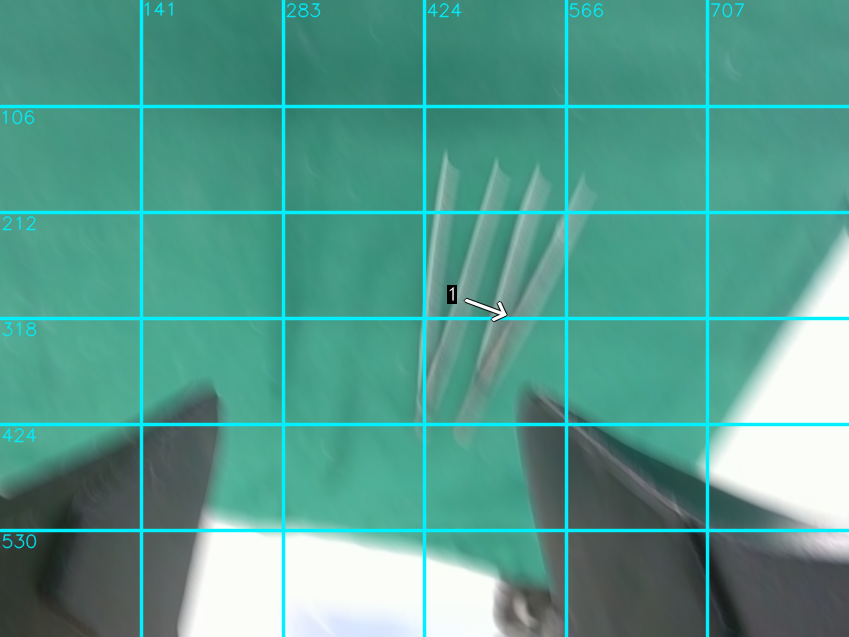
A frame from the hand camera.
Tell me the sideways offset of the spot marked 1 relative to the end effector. Right by 2.1 inches.
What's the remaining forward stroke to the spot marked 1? 3.2 inches.
